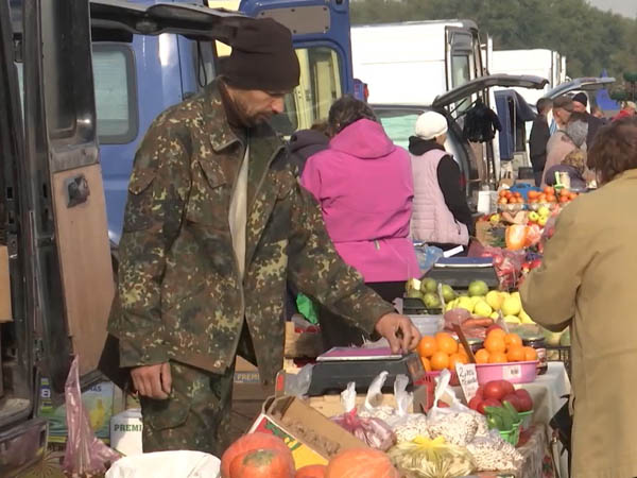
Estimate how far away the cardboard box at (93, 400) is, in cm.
610.4
